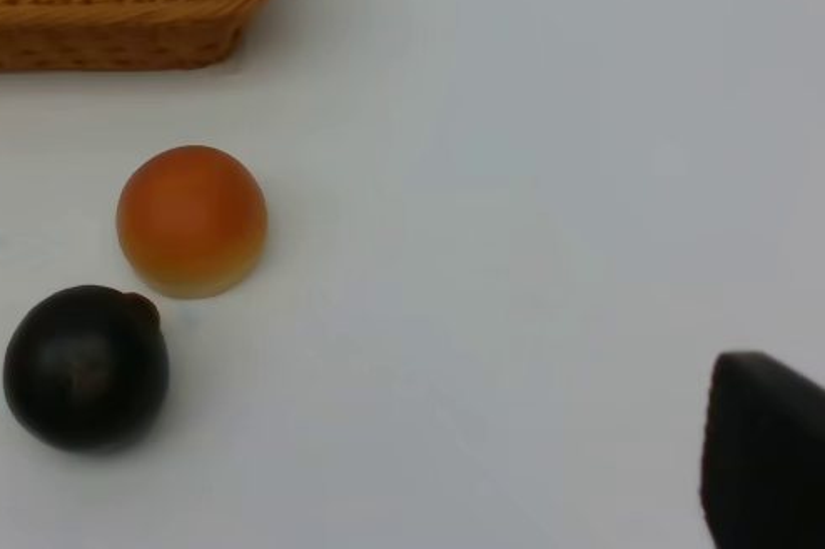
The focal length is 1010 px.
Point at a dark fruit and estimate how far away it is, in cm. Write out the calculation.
Pixel: (86, 372)
Edge pixels: (4, 367), (167, 367)
Span in pixels = 167 − 4 = 163 px
True span ≈ 6.1 cm
Depth = focal length × true span ÷ span in pixels = 1010 × 6.1 ÷ 163 = 37.8 cm
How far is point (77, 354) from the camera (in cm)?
37.2
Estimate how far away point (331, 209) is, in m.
0.481
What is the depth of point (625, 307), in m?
0.439
